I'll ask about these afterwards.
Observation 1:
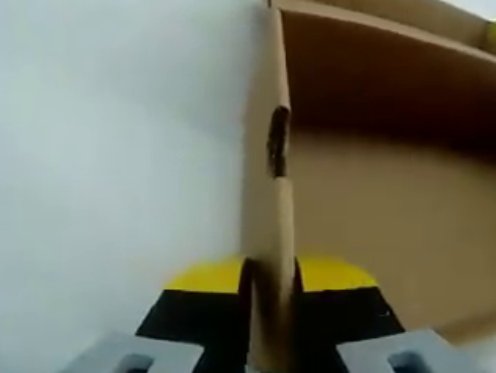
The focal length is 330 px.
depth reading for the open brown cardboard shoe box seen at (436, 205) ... 20 centimetres
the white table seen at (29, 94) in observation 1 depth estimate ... 20 centimetres
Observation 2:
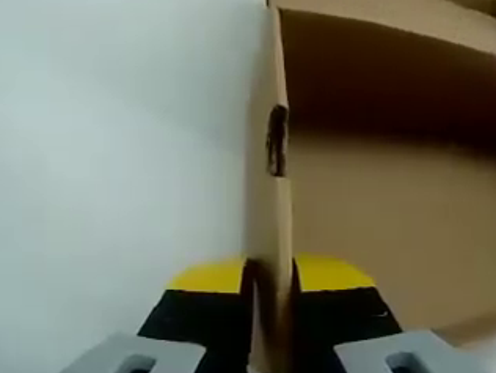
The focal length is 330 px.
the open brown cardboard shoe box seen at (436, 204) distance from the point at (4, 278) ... 27 centimetres
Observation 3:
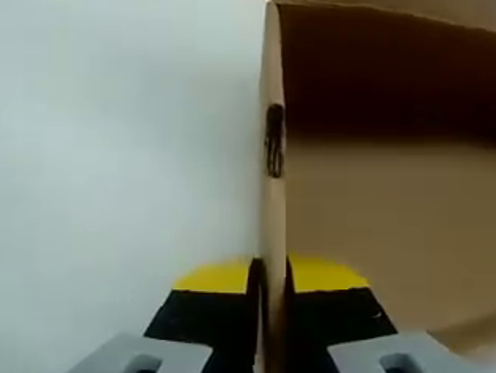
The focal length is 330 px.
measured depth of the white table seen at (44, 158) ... 20 centimetres
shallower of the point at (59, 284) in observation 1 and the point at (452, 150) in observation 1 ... The point at (59, 284) in observation 1
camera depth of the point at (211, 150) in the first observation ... 21 centimetres
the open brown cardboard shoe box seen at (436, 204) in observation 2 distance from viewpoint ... 20 centimetres
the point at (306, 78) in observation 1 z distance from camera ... 18 centimetres
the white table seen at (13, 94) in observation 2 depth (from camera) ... 20 centimetres
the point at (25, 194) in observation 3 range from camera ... 18 centimetres
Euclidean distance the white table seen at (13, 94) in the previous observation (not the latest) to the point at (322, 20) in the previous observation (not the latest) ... 22 centimetres
